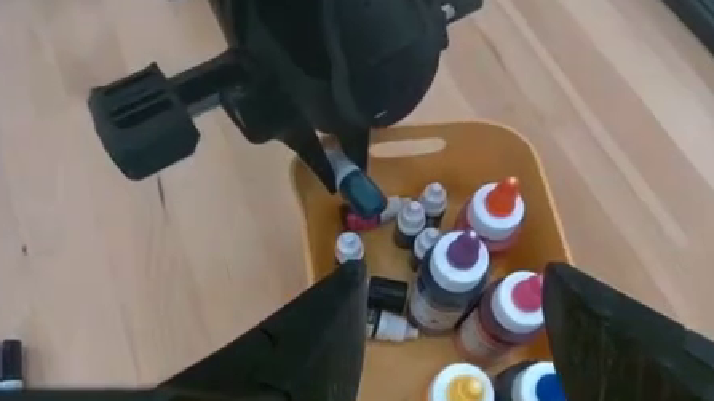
Going by the hand-eye camera, the hand must shift toward the white cap near [537, 392] down.
Distance from the fingertips to the orange tray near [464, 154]: 22.4 centimetres.
To line the gripper up with the white cap near [537, 392], it needs to move 4.3 centimetres to the right.
